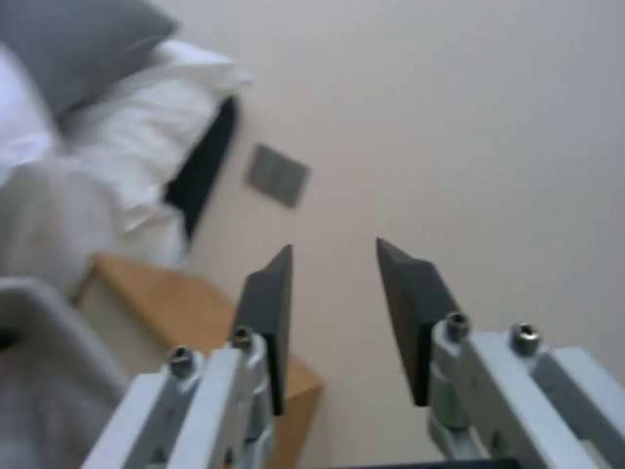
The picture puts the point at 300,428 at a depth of 663 mm.
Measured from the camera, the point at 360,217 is 761 mm away.
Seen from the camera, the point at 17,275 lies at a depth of 455 mm.
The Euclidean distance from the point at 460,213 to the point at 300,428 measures 486 mm.
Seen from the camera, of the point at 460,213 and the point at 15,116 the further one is the point at 460,213.
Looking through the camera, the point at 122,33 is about 700 mm away.
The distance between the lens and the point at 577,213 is 608 mm.
